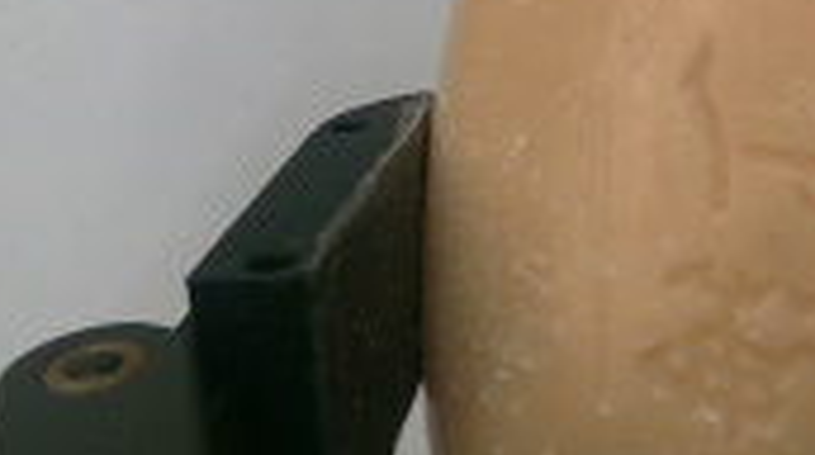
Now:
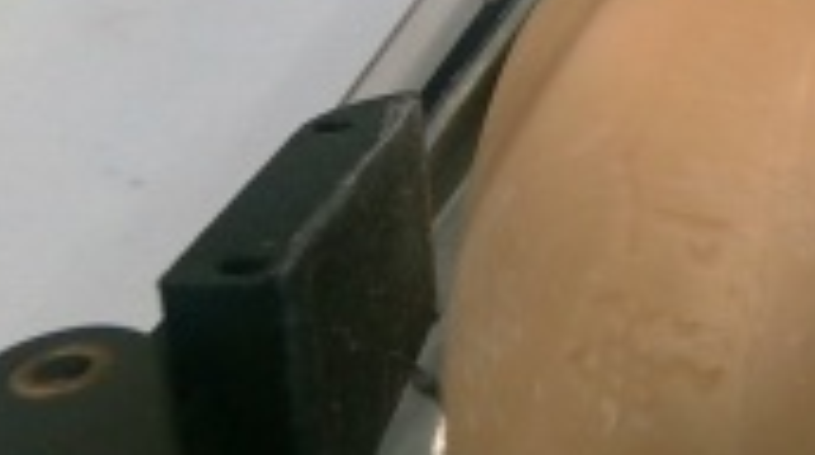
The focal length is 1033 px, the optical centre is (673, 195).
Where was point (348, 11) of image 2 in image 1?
out of view
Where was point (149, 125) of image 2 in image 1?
out of view
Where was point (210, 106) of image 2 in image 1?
out of view
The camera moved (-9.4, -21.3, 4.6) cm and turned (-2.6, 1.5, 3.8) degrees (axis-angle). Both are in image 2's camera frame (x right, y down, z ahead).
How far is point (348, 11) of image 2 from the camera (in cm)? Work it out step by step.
Match in image 1: out of view, so can't triangulate
Depth ~ 18.3 cm
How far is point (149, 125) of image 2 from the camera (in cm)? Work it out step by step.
Match in image 1: out of view, so can't triangulate
Depth ~ 18.3 cm
